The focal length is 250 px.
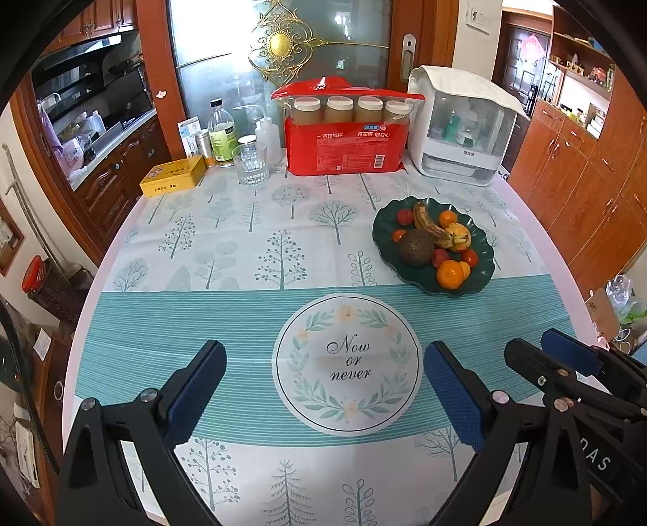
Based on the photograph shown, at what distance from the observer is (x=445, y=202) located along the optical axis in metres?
0.52

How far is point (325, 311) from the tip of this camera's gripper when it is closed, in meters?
0.23

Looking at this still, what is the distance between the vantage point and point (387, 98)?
1.414 feet

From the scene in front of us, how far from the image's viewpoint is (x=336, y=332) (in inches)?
13.41

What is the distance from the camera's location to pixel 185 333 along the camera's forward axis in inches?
13.18

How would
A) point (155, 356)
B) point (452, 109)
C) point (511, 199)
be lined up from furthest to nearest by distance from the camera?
point (511, 199) > point (452, 109) > point (155, 356)

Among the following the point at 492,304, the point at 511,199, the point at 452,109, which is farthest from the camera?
the point at 511,199

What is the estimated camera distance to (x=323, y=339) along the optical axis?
335 millimetres

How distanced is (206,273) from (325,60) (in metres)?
0.63

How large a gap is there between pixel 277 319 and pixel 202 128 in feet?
2.15

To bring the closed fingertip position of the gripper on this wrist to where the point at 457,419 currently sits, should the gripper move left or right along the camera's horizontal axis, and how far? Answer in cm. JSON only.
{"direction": "right", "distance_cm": 5.2}

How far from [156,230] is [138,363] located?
12.33 inches

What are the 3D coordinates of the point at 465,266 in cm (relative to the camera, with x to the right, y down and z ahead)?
(24.1, -1.2, 36.8)

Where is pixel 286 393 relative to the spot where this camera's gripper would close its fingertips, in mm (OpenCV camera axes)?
(-45, 118, 159)

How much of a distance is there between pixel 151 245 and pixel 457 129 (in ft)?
2.54

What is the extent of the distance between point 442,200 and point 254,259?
0.45m

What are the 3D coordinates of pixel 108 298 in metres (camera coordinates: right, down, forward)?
(-0.434, 0.050, 0.365)

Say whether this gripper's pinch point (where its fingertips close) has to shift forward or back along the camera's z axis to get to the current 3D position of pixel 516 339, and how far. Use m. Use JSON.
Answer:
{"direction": "back", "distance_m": 0.018}

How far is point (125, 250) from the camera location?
441mm

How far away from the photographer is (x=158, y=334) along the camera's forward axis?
1.084 ft

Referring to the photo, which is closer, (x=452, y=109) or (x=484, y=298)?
(x=484, y=298)

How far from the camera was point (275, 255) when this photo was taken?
0.42m

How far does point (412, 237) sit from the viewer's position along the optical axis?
0.37 metres

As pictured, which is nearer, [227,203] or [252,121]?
[227,203]

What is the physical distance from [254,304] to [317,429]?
204mm

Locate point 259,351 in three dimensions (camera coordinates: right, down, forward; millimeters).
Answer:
(-86, 107, 323)
